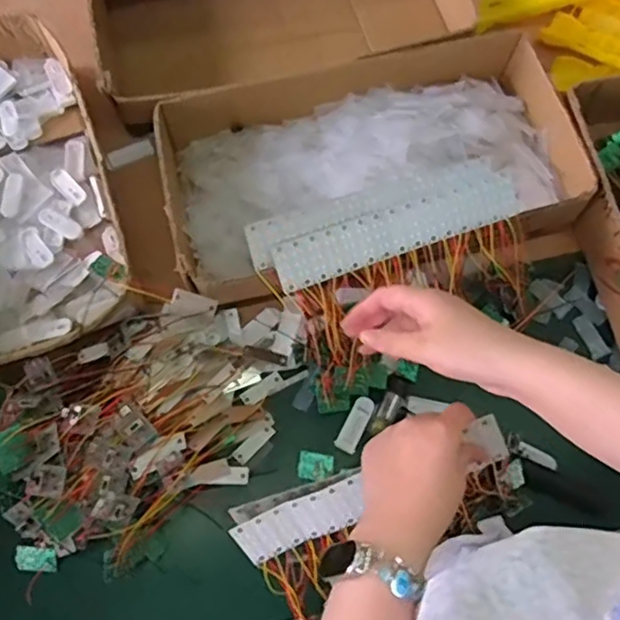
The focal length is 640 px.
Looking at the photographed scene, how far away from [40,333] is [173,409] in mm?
162

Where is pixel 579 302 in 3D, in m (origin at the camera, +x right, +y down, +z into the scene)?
(0.295, -0.008, 0.698)

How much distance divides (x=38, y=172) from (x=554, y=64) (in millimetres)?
628

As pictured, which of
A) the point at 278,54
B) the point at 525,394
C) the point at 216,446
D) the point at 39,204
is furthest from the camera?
the point at 278,54

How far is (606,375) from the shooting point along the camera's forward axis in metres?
0.40

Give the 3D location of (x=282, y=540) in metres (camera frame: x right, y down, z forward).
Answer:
(-0.022, 0.187, 0.517)

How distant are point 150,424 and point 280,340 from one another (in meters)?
0.16

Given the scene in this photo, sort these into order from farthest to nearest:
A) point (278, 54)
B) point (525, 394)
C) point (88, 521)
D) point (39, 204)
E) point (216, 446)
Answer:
point (278, 54)
point (39, 204)
point (216, 446)
point (88, 521)
point (525, 394)

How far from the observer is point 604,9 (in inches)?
31.31

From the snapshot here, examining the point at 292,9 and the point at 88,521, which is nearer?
the point at 88,521

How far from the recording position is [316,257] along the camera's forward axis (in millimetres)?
594

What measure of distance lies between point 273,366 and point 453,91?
371 mm

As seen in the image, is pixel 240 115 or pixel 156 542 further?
pixel 240 115

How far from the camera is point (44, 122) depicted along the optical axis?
715 millimetres

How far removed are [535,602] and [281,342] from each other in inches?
15.15

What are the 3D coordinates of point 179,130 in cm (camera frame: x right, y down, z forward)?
(-14.2, -19.5, 69.5)

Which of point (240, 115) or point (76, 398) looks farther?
point (240, 115)

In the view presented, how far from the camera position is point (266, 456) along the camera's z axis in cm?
63.2

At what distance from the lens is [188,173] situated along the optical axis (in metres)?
0.70

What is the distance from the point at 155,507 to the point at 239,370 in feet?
0.49

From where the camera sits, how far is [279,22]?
2.620 feet

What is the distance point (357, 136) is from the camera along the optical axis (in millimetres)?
700

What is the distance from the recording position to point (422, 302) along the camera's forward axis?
17.43 inches
